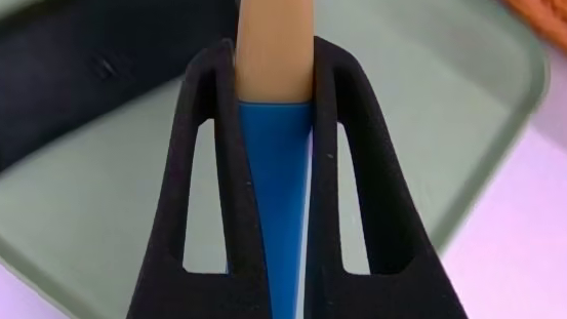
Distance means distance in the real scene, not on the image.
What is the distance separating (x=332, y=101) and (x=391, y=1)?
1.023 feet

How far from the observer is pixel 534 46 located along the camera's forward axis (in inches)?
14.97

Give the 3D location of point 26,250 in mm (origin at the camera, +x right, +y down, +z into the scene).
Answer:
(-135, 48, 341)

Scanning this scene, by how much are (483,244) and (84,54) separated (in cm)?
23.4

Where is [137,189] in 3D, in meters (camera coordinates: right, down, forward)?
(-0.078, 0.016, 0.351)

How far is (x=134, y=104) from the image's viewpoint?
353 mm

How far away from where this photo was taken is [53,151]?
0.345 m

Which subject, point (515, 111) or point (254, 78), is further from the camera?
point (515, 111)

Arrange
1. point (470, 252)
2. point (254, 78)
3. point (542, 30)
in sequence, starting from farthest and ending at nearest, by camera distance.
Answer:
point (470, 252), point (542, 30), point (254, 78)

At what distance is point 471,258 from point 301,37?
31.4cm

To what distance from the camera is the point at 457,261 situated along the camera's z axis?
0.376 meters

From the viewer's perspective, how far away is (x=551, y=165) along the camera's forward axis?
1.270 feet

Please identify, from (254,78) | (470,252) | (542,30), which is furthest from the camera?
(470,252)

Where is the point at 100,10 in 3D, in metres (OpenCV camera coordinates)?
(-0.090, -0.073, 0.315)

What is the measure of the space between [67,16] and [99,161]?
0.080m

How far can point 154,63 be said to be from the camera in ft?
1.069

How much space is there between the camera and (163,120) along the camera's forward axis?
35.5cm

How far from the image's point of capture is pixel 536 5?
300 millimetres

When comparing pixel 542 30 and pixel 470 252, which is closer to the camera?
pixel 542 30

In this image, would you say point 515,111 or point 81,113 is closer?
point 81,113

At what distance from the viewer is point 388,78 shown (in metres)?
0.375

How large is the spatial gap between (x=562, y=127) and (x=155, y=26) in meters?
0.233
